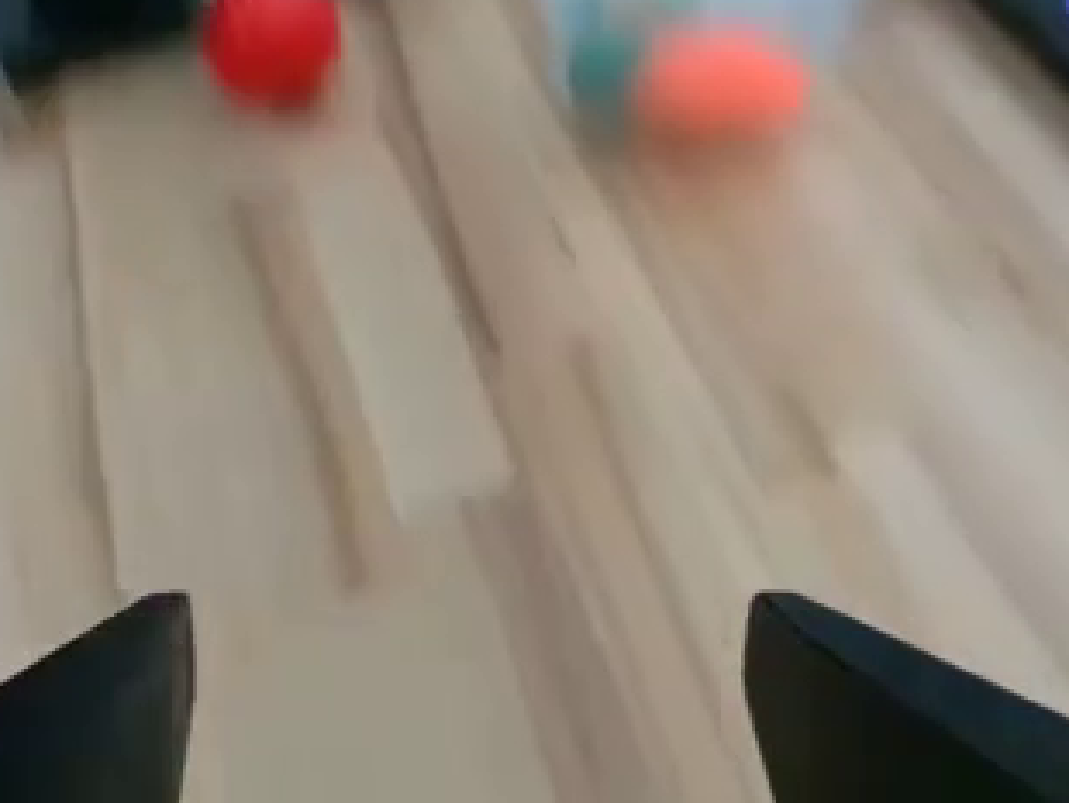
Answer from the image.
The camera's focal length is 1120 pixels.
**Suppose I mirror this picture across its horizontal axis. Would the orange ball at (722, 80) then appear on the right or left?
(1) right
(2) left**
1

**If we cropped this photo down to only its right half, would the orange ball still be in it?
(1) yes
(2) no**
1

